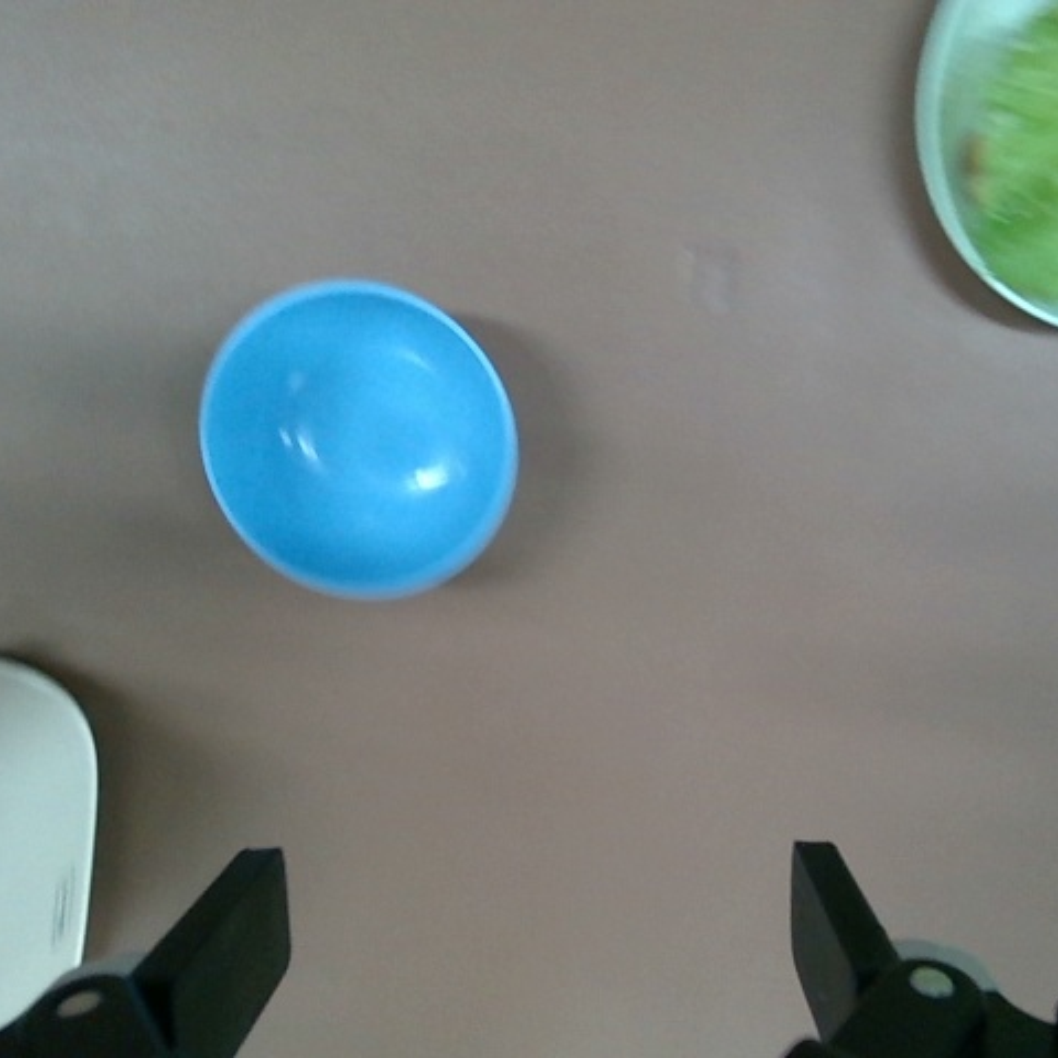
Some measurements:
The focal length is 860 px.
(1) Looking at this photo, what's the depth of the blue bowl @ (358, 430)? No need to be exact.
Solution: 41 cm
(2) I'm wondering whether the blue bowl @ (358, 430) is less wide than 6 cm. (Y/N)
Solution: N
